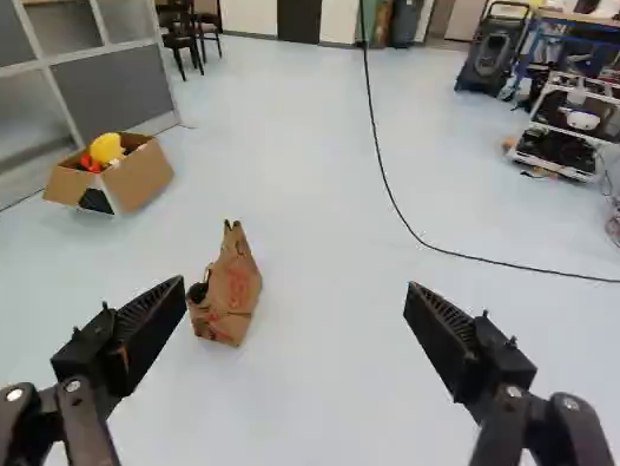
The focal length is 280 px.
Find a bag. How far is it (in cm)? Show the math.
Position in the image: (226, 289)
Opposite edges: (207, 339), (246, 235)
Apparent size = √((246 − 207)² + (339 − 235)²) = 111 px
Physical size ≈ 40.9 cm
Distance from the camera = focal length × physical size / apparent size = 280 × 40.9 / 111 = 103.2 cm
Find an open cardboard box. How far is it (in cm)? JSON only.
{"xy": [110, 175], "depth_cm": 143.8}
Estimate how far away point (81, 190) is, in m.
1.376
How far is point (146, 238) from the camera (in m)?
1.489
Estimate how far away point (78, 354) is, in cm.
11.1
